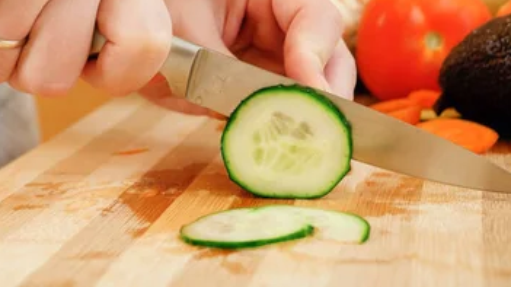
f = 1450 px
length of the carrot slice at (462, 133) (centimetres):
4.0
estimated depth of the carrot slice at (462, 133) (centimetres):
73.8
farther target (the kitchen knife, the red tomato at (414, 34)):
red tomato
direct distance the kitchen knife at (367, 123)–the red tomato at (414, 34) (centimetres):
21.0
